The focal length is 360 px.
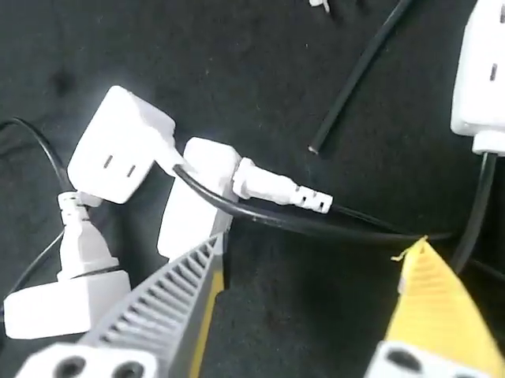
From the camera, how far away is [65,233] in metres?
0.153

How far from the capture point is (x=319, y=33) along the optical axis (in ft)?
0.565

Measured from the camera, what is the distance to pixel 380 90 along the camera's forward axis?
0.517ft

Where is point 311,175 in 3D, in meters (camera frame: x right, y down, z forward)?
(0.030, -0.004, 0.157)

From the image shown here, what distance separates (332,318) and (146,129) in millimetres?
108

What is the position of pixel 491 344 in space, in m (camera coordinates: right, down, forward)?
(0.054, 0.035, 0.078)

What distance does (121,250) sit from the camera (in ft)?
0.571

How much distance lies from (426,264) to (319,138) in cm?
7.1

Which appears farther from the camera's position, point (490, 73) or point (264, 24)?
point (264, 24)

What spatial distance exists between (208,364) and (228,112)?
0.373ft

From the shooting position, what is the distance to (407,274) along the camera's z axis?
10.4 centimetres

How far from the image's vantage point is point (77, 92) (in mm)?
206

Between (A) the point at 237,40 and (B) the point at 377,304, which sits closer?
(B) the point at 377,304

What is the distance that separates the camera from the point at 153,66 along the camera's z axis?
0.641ft

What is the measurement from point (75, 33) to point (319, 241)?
0.621 ft

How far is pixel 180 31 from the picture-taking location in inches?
7.72

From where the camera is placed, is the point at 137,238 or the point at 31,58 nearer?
the point at 137,238
